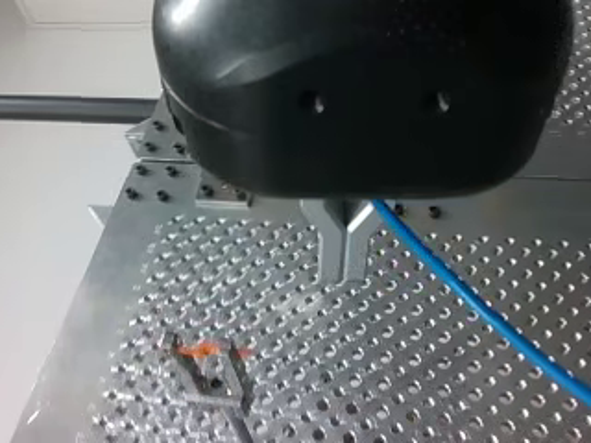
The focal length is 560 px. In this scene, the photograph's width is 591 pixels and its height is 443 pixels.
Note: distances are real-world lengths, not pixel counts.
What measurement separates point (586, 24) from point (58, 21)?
1.818m

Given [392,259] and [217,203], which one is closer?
[392,259]

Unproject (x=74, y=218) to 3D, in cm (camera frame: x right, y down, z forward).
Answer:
(-58.7, -0.7, 150.5)

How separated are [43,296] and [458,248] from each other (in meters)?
1.190

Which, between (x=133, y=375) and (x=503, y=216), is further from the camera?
(x=503, y=216)

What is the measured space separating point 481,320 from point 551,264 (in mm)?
75

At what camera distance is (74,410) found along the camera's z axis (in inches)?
15.58

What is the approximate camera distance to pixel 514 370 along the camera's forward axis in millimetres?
380

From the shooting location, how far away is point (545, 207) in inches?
18.17

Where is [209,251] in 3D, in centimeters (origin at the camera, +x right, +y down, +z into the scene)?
(-7.2, 2.6, 46.9)

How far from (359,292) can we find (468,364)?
0.310 feet

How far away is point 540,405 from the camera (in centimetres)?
36.7

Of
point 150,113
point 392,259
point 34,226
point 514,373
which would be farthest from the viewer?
point 34,226

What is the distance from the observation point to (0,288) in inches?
54.78

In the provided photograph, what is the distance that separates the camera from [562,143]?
502 mm

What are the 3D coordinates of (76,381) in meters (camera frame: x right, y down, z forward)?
(-0.160, 0.117, 0.409)

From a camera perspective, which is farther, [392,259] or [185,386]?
[392,259]

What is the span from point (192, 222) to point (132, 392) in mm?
155

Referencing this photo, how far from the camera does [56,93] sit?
5.874ft

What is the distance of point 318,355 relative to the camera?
1.318ft

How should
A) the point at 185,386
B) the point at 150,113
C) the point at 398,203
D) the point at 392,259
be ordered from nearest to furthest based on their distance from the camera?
1. the point at 185,386
2. the point at 392,259
3. the point at 398,203
4. the point at 150,113

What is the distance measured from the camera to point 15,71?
6.200 ft

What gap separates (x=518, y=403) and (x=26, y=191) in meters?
1.529
